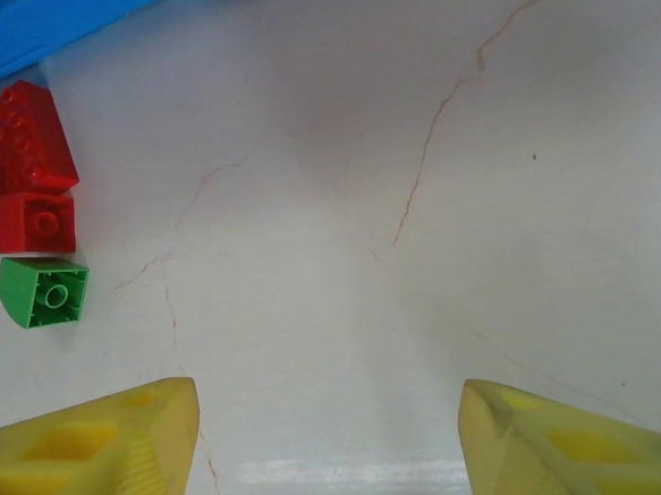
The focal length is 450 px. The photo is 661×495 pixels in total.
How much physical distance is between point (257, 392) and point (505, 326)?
0.116 meters

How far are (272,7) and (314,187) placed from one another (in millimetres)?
92

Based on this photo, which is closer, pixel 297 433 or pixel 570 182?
pixel 570 182

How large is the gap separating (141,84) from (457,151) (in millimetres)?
174

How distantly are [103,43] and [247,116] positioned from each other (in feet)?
0.358

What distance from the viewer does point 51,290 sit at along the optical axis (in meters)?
0.234

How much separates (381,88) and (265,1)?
0.077 m

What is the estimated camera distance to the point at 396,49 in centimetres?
19.3

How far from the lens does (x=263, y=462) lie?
0.211 m

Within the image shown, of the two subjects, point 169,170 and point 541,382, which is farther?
point 169,170

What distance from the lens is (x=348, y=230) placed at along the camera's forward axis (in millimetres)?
199

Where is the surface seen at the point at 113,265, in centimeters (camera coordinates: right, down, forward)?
(-12.0, 1.0, 24.4)

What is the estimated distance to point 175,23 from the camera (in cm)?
23.3

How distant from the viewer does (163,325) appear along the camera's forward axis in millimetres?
232

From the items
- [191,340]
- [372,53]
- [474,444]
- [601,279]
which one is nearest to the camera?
[474,444]

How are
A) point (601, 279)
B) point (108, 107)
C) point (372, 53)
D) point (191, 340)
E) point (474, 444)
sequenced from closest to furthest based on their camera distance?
1. point (474, 444)
2. point (601, 279)
3. point (372, 53)
4. point (191, 340)
5. point (108, 107)

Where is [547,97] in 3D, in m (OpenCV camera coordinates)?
(0.084, -0.058, 0.172)

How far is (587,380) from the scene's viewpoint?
16.6cm

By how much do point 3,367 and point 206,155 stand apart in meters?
0.193

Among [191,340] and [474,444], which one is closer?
[474,444]

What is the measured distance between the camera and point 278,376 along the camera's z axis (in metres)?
0.209

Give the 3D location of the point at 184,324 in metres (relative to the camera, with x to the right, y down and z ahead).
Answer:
(-0.075, 0.040, 0.228)

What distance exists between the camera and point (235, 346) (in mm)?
217
